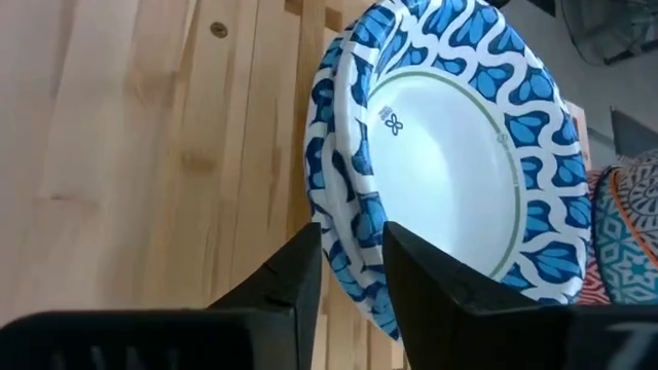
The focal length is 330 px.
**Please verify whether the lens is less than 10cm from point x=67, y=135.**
no

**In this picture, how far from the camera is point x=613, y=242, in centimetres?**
20.6cm

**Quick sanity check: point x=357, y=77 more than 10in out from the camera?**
no

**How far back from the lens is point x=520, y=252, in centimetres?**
20.7cm

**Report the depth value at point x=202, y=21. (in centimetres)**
17.0cm

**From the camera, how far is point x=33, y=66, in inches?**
10.5in

